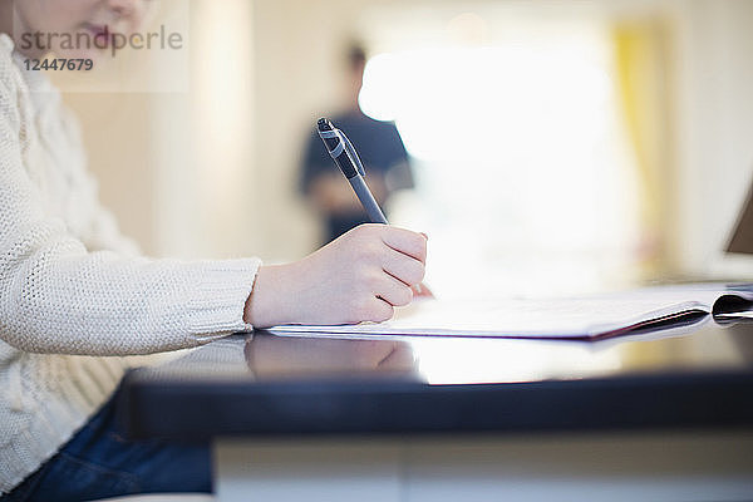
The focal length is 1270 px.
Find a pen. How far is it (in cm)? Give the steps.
Pixel: (354, 173)
Endpoints: (321, 118), (424, 295)
Span in pixels = sqrt((424 - 321)^2 + (295 - 118)^2) = 205 px
Actual span: about 13.5 cm
Depth = focal length * actual span / span in pixels = 1270 * 13.5 / 205 = 83.6 cm
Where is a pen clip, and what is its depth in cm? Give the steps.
Pixel: (352, 153)
Endpoints: (339, 129), (364, 175)
Span in pixels = sqrt((364 - 339)^2 + (175 - 129)^2) = 52 px
Actual span: about 3.5 cm
Depth = focal length * actual span / span in pixels = 1270 * 3.5 / 52 = 85.5 cm
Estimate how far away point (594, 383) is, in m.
0.57
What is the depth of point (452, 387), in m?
0.58
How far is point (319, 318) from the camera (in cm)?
77.0
